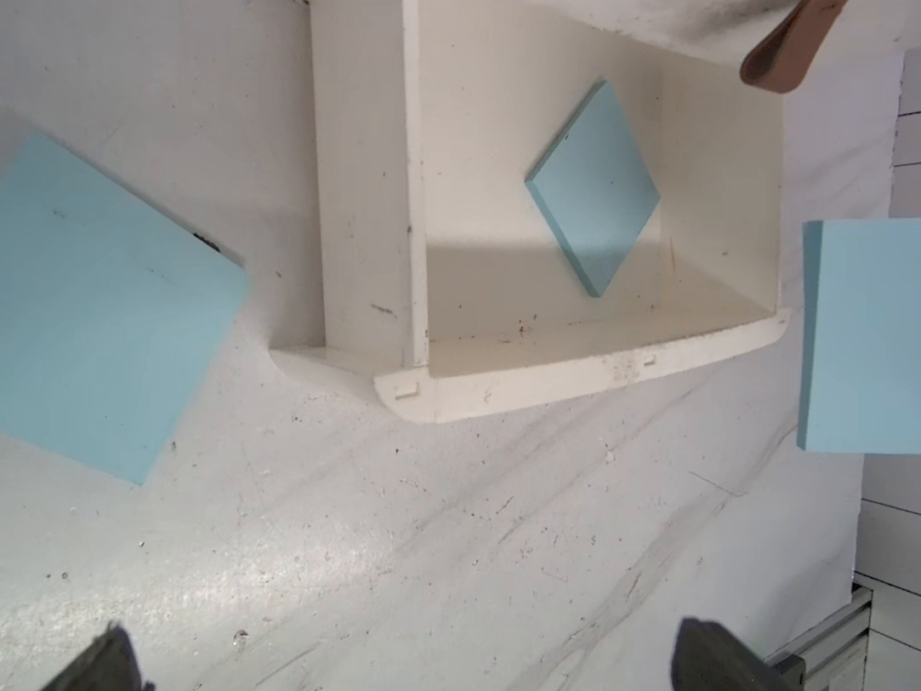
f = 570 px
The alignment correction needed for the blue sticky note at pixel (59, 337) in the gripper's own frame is 4.1 inches left and 0.2 inches up.
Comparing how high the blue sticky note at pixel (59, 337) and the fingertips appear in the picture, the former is higher.
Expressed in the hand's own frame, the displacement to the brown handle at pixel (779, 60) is 4.8 inches right, 3.0 inches up and 5.4 inches forward.
